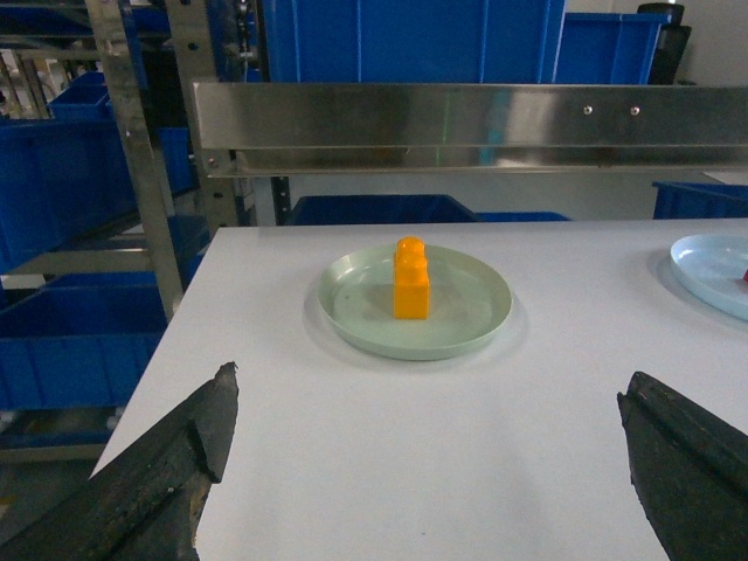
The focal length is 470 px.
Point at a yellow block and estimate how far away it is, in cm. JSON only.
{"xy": [409, 279], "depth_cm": 39.4}
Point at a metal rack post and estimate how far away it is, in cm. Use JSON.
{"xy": [134, 164], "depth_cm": 63.4}
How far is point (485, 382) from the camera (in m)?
0.37
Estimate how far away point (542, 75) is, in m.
0.52
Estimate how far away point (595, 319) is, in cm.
44.4
